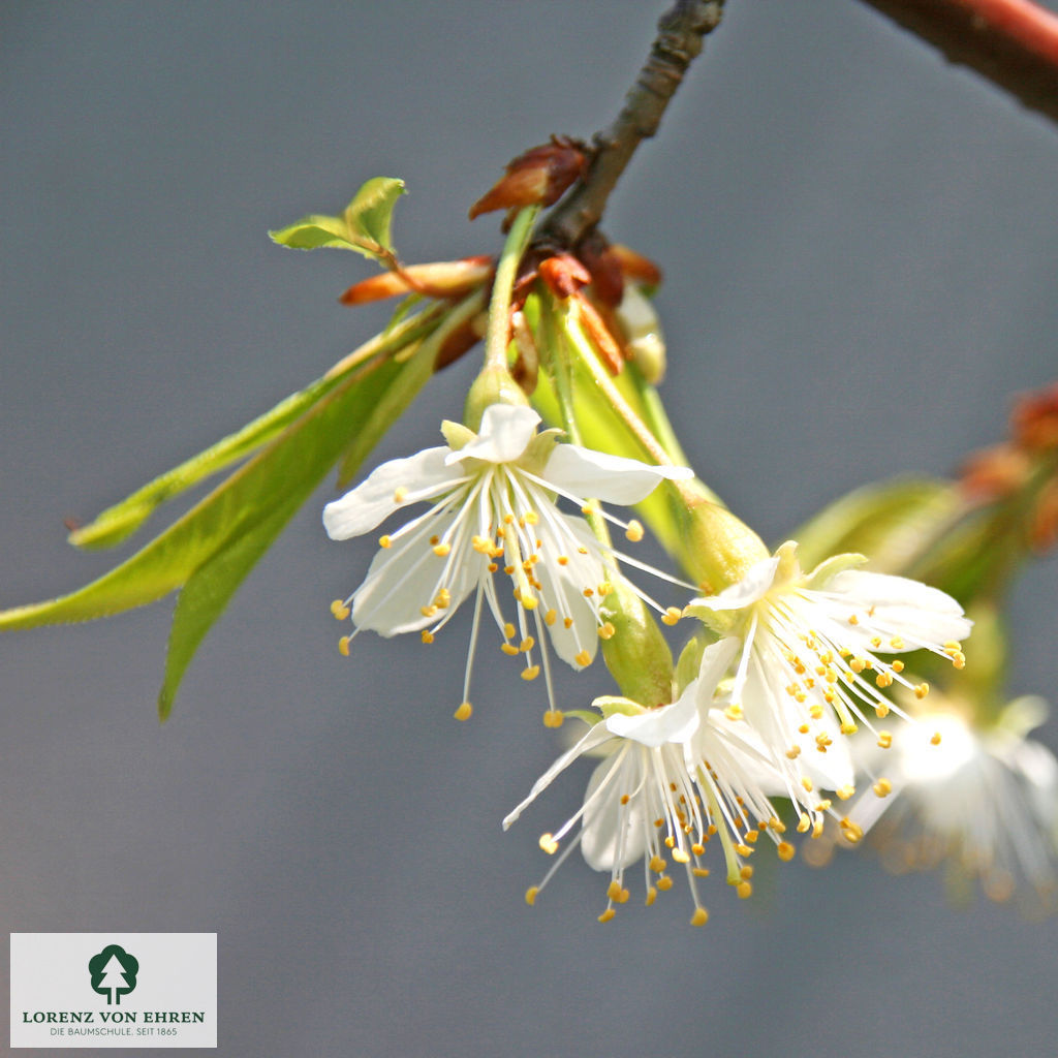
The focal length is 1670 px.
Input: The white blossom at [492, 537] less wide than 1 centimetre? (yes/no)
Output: no
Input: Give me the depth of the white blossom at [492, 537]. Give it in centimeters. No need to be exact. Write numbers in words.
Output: eleven centimetres
